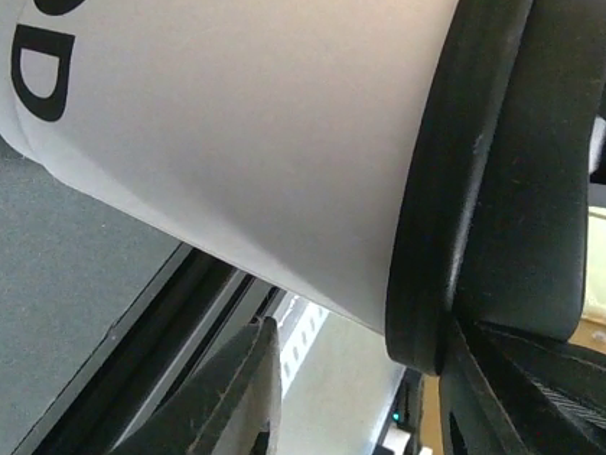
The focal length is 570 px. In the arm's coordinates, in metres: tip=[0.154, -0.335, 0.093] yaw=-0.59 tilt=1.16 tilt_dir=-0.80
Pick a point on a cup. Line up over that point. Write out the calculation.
Cup: pixel (253, 97)
Spot straight below the gripper: (357, 354)
Gap right in the picture ~ 0.010 m (measured in the arm's xy plane; from this camera angle, the point appears left of the landing spot)
Gap up in the picture ~ 0.039 m
Picture right, in the arm's axes = (cos(yaw), sin(yaw)) = (cos(-0.59), sin(-0.59)) = (0.831, -0.556)
Picture up, in the arm's axes = (-sin(yaw), cos(yaw)) = (0.556, 0.831)
Move = gap right * picture right + gap up * picture up = 0.010 * (0.831, -0.556) + 0.039 * (0.556, 0.831) = (0.030, 0.027) m
Goal = tip + move = (0.154, -0.335) + (0.030, 0.027) = (0.184, -0.308) m
Distance to move = sqrt(0.030**2 + 0.027**2) = 0.040 m
Lined up before moving (within 0.02 m)? 0.040 >= 0.02, so no
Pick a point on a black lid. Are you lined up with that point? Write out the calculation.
Black lid: pixel (497, 140)
Spot straight below the gripper: (357, 354)
Gap right in the picture ~ 0.014 m
Gap up in the picture ~ 0.039 m
Picture right, in the arm's axes = (cos(yaw), sin(yaw)) = (cos(-0.59), sin(-0.59)) = (0.831, -0.556)
Picture up, in the arm's axes = (-sin(yaw), cos(yaw)) = (0.556, 0.831)
Move = gap right * picture right + gap up * picture up = 0.014 * (0.831, -0.556) + 0.039 * (0.556, 0.831) = (0.033, 0.025) m
Goal = tip + move = (0.154, -0.335) + (0.033, 0.025) = (0.187, -0.310) m
Distance to move = sqrt(0.033**2 + 0.025**2) = 0.041 m
Lined up (within 0.02 m)? 0.041 >= 0.02, so no
